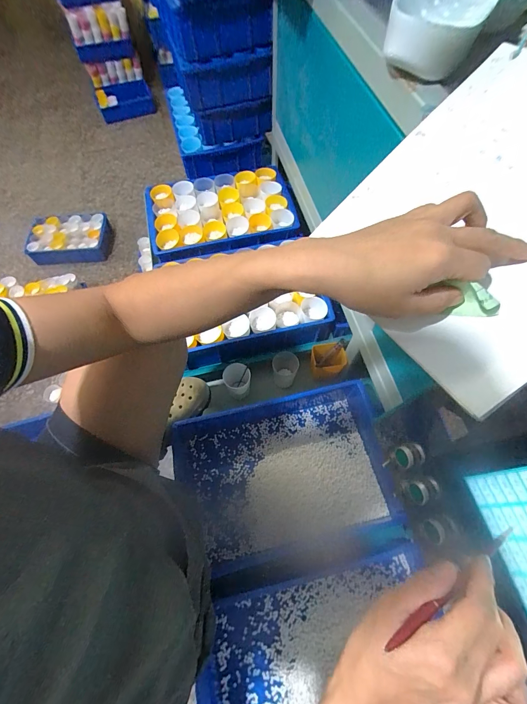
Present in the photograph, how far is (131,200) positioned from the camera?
1.813 m

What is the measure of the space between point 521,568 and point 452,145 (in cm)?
40.2

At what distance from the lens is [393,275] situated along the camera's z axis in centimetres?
21.5

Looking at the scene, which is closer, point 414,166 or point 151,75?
point 414,166

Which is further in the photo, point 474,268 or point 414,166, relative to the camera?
point 414,166

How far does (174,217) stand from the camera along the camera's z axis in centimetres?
85.4

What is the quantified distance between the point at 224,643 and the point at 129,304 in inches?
23.86

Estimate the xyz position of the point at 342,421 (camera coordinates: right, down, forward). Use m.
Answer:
(0.180, 0.157, 0.720)

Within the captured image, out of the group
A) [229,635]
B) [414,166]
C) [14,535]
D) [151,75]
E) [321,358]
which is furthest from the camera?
[151,75]

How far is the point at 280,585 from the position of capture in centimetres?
58.1

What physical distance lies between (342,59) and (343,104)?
10.4cm

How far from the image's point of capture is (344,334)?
30.97 inches

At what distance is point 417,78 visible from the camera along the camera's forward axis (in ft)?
1.213

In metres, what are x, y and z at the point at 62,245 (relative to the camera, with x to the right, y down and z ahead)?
(-1.000, -0.529, 1.573)

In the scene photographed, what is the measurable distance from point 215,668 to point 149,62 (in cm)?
291.7

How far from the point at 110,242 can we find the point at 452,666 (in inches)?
75.18

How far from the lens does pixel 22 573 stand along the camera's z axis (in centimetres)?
19.3

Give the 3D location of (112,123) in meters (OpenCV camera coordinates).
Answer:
(-1.028, -1.556, 2.153)

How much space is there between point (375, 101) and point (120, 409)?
592 mm

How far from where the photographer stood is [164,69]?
1962mm

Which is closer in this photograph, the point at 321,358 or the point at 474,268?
the point at 474,268

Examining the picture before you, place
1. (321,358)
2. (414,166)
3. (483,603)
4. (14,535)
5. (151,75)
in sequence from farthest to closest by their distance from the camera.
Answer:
(151,75) > (321,358) > (414,166) > (483,603) > (14,535)

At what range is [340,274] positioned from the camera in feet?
0.726
